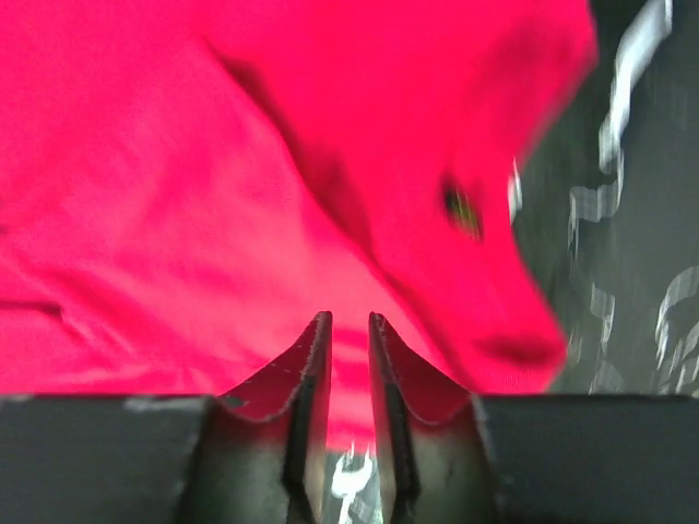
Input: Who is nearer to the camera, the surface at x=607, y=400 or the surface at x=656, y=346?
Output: surface at x=607, y=400
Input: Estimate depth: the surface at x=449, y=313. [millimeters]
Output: 197
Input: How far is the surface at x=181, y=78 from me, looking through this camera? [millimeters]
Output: 177
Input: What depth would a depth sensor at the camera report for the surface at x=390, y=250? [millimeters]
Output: 190
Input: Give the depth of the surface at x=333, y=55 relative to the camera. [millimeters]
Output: 163
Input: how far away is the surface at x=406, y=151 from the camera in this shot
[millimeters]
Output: 172
